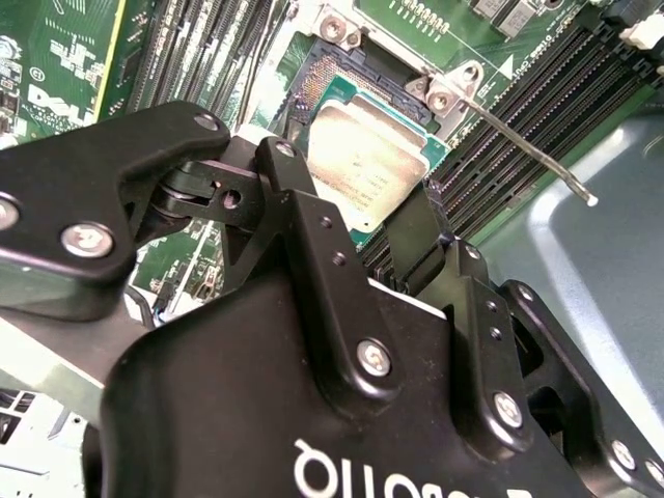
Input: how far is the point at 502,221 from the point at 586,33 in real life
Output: 8.2 cm
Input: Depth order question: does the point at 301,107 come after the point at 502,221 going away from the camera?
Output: no
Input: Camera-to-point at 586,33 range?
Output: 13.6 cm
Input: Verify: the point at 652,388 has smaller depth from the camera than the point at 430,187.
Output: yes
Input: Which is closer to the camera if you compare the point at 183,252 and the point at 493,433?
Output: the point at 493,433
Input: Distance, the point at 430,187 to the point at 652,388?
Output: 9.1 cm
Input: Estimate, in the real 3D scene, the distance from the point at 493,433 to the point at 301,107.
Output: 11.5 cm
